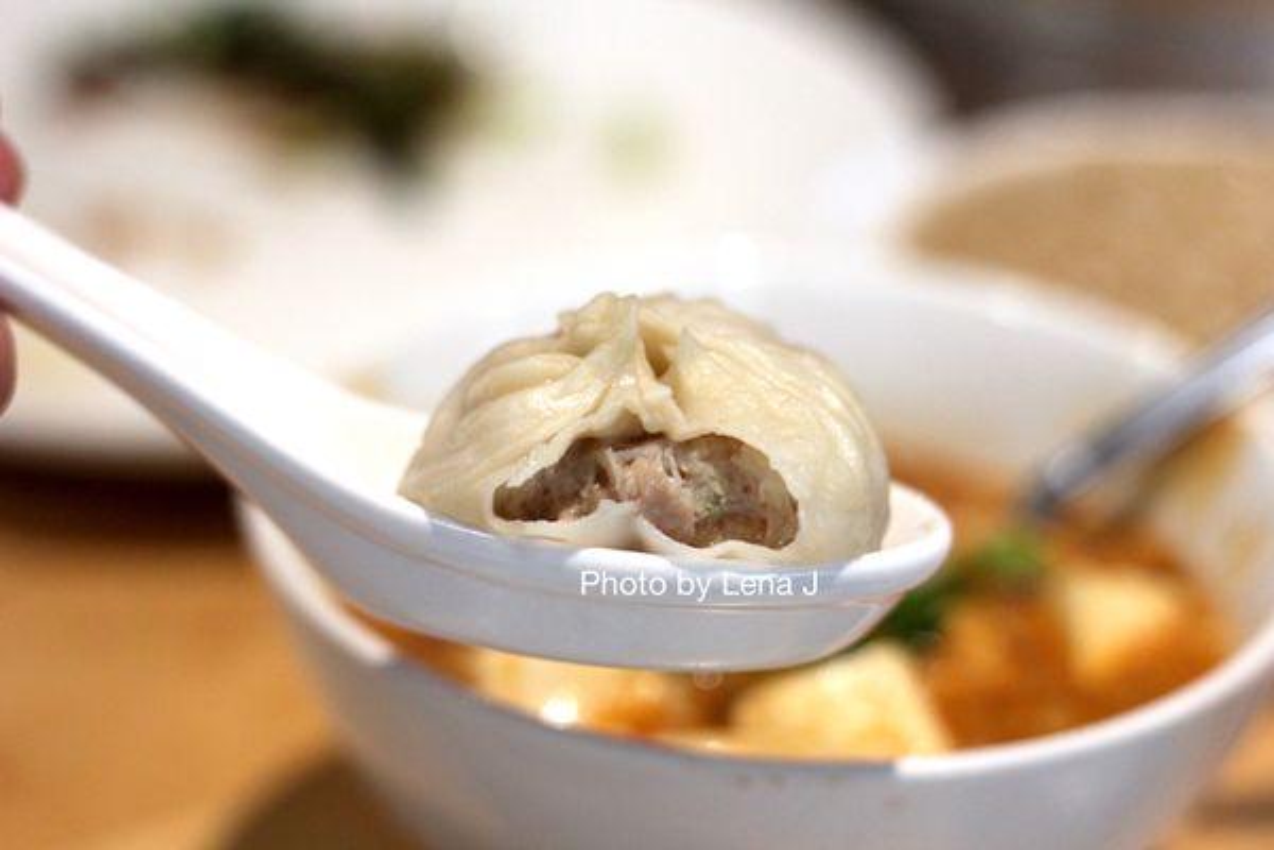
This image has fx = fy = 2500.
Q: In terms of depth, which comes first from the camera: the dumpling filling at [663, 489] or the tofu cube at [841, 710]?
A: dumpling filling
Q: Guess the length of the dumpling filling at [663, 489]. [mm] No need to be exact. Digits only.
A: 28
Q: The pleated dumpling wrapper at [659, 438] — how long is it, in mm? No need to be exact. Digits only.
A: 43
